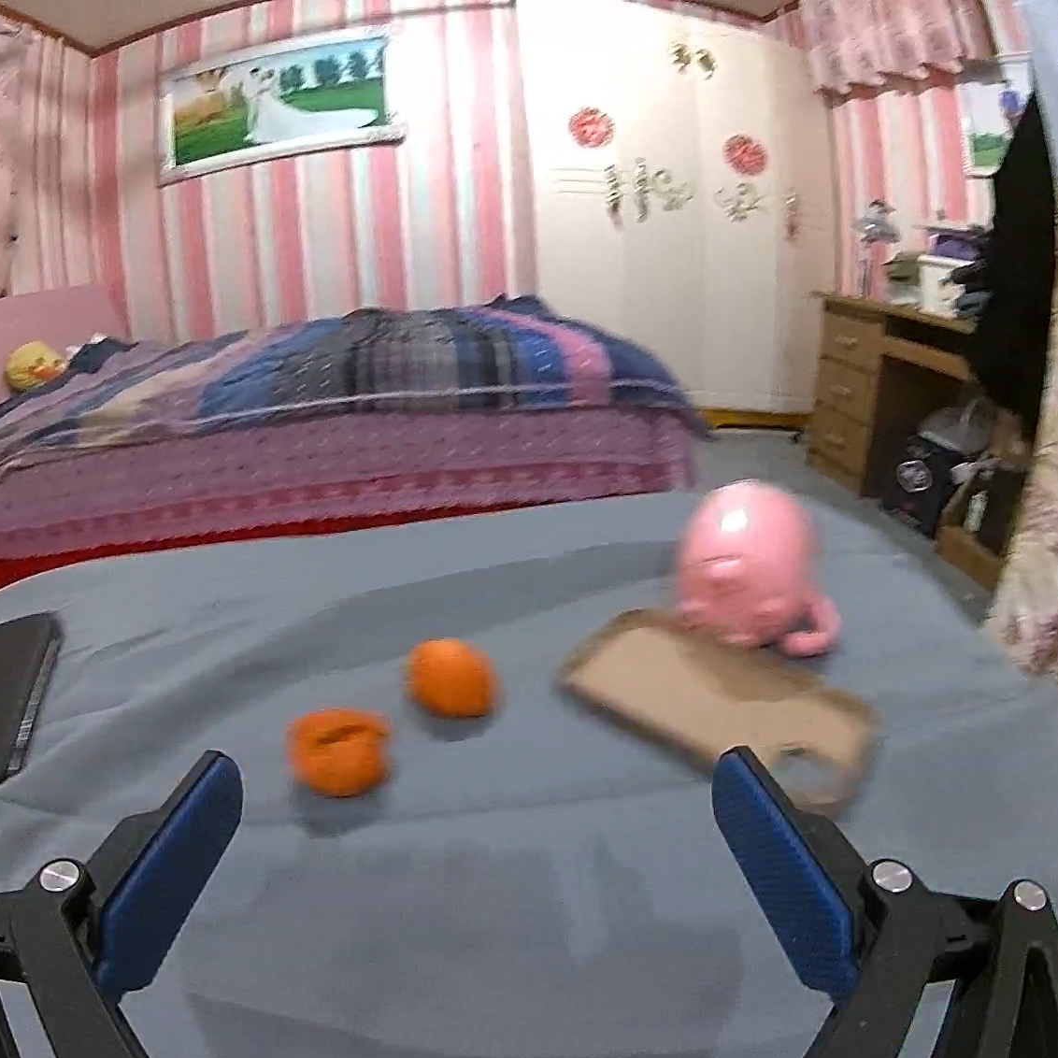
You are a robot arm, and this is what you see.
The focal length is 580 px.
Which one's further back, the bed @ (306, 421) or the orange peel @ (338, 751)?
bed
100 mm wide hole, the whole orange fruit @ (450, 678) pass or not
yep
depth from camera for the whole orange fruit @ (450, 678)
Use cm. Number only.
25.4
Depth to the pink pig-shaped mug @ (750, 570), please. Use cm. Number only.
25.8
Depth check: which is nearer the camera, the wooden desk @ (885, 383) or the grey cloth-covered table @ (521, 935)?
grey cloth-covered table
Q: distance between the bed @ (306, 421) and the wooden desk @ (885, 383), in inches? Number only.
74.8
